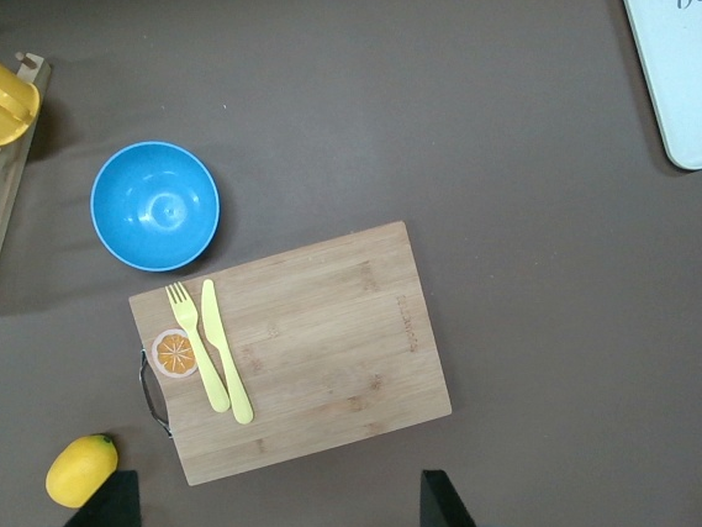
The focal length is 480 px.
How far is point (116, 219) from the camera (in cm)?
51.5
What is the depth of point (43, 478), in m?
0.57
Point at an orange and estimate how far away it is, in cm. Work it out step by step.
Location: (172, 349)
Endpoints: (164, 330), (179, 376)
Size in pixels = sqrt((179 - 164)**2 + (376 - 330)**2) = 48 px
Real size ~ 5.5 cm
Distance from the camera = focal length * real size / size in pixels = 480 * 5.5 / 48 = 55.0 cm
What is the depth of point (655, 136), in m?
0.56
